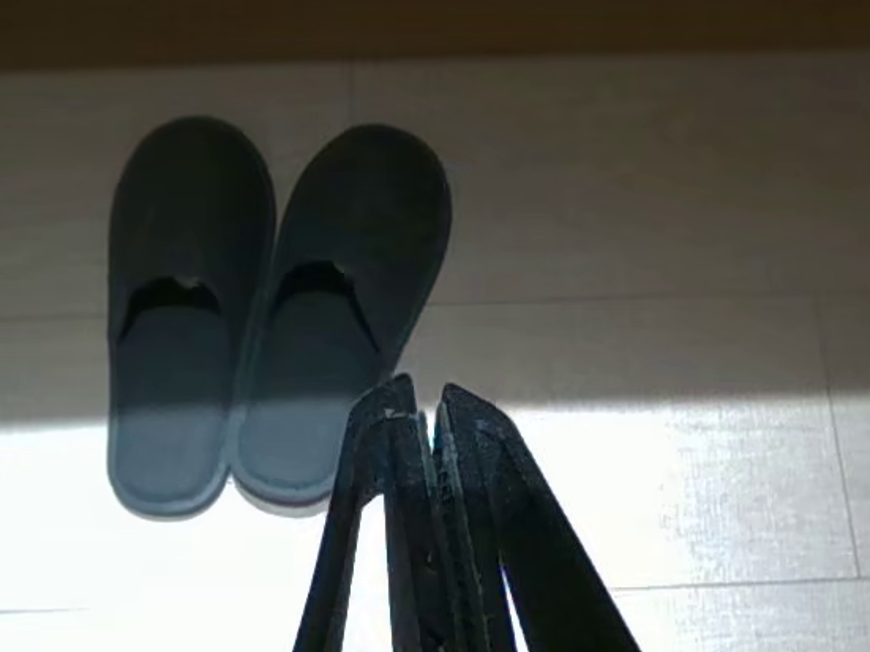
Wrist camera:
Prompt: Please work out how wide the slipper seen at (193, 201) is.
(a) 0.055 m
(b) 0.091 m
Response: b

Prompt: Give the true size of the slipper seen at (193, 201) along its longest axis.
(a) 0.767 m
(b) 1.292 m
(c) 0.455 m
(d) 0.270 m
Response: d

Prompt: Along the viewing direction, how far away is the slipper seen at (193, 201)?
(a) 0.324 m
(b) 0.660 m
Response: b

